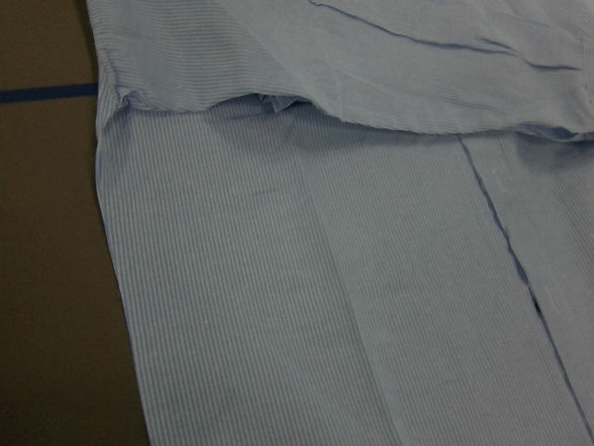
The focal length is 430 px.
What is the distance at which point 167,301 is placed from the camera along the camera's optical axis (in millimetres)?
247

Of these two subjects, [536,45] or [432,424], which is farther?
[536,45]

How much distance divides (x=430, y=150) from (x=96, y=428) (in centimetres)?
27.7

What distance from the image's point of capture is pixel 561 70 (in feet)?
1.235

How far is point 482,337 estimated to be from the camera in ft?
0.923

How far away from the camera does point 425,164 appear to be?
12.47 inches

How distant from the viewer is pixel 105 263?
249 millimetres

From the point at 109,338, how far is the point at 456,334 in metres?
0.210

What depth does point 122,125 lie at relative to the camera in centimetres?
27.9

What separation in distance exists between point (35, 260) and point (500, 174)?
0.319 m

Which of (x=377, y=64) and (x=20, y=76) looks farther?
(x=377, y=64)

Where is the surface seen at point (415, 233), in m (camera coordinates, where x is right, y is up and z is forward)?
(0.081, -0.006, 0.295)

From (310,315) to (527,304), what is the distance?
15.3 cm

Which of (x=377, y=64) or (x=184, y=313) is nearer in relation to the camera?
(x=184, y=313)

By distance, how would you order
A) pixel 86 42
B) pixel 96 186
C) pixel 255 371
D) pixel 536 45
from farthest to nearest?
pixel 536 45, pixel 86 42, pixel 96 186, pixel 255 371

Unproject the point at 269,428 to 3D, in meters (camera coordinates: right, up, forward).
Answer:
(-0.015, -0.110, 0.234)

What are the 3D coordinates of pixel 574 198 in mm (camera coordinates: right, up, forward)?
(218, 21, 338)

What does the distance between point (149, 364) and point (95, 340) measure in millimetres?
32

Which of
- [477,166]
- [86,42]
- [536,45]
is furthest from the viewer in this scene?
[536,45]

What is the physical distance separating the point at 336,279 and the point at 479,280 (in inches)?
4.04

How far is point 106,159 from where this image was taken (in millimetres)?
269

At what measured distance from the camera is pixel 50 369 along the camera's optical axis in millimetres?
224

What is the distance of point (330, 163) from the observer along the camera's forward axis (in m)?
0.300
